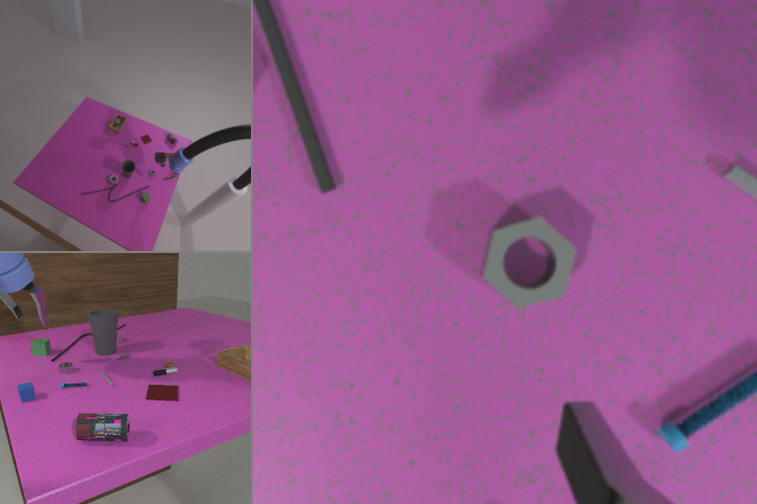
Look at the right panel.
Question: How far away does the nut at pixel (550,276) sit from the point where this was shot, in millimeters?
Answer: 226

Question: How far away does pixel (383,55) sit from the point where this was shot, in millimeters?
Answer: 227

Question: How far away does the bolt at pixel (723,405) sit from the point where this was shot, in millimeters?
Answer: 239

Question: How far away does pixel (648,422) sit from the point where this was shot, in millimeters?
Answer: 243

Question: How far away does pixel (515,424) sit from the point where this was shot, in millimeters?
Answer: 237

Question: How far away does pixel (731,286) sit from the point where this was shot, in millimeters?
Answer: 245

